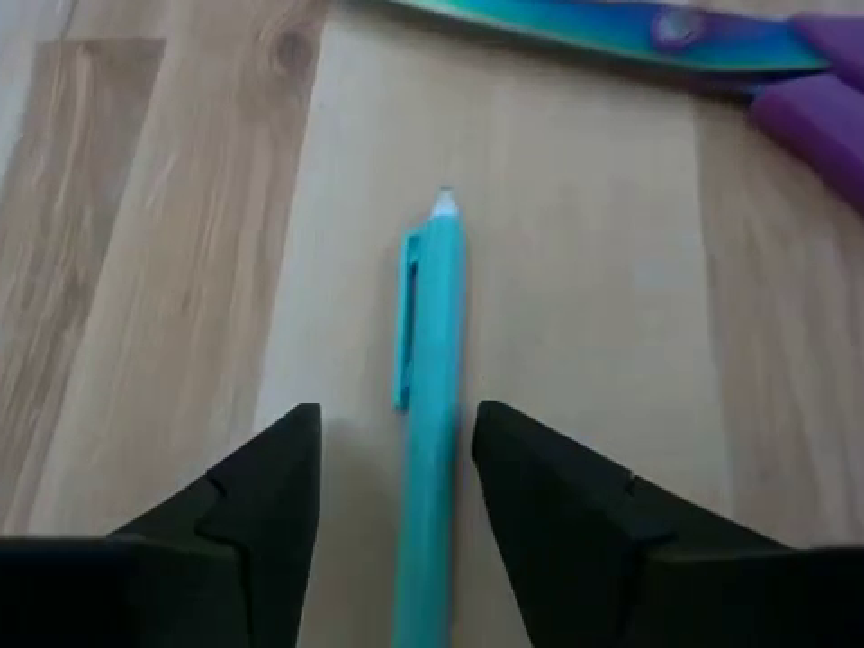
Horizontal move in the image needed to bring the scissors near (825,71) to the teal pen near (432,267): left.
the on-screen vertical direction for getting the scissors near (825,71) to the teal pen near (432,267) is down
